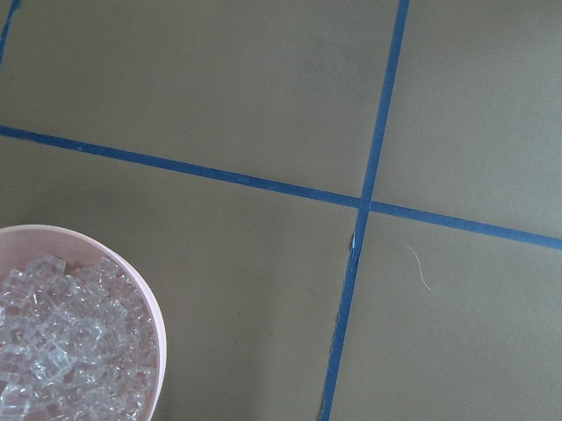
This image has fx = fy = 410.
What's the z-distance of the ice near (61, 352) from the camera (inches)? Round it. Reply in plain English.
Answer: The camera is 13 in from the ice near (61, 352).
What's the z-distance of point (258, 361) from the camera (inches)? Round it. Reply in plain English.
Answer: The camera is 15 in from point (258, 361).
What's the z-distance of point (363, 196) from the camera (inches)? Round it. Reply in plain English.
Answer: The camera is 16 in from point (363, 196).
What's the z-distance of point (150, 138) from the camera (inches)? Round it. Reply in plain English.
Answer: The camera is 16 in from point (150, 138).
